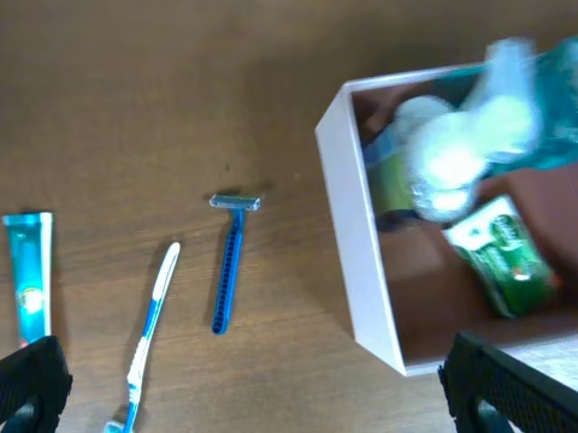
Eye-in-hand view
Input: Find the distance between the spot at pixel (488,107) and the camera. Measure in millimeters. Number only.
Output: 188
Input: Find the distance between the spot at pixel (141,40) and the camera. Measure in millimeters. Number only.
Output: 338
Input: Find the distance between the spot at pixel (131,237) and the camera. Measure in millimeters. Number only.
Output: 320
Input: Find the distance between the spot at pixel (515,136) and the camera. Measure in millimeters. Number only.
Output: 190
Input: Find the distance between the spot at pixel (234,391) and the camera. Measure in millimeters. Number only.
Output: 318
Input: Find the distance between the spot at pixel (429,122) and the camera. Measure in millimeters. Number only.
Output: 234
